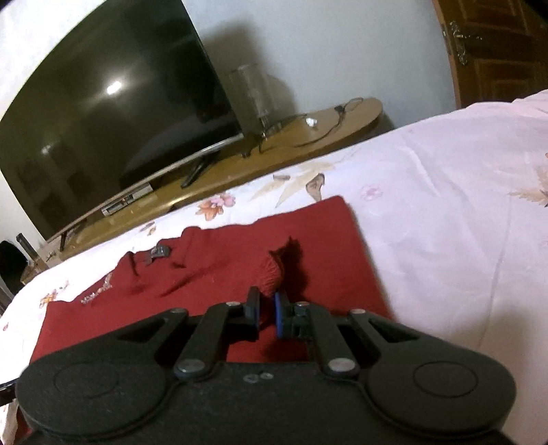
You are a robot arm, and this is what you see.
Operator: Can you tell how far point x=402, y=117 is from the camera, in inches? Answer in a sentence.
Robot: In this image, the depth of point x=402, y=117 is roughly 36.6 inches.
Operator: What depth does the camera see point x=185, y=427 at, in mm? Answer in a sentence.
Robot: Point x=185, y=427 sits 36 millimeters from the camera.
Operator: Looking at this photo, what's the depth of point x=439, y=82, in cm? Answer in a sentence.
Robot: Point x=439, y=82 lies at roughly 80.4 centimeters from the camera.
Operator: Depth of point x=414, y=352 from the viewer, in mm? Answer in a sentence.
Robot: Looking through the camera, point x=414, y=352 is about 57 millimeters away.
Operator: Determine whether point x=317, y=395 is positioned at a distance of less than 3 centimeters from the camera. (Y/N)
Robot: N
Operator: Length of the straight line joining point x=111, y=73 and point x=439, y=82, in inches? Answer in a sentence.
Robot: The 3D distance between point x=111, y=73 and point x=439, y=82 comes to 50.8 inches.
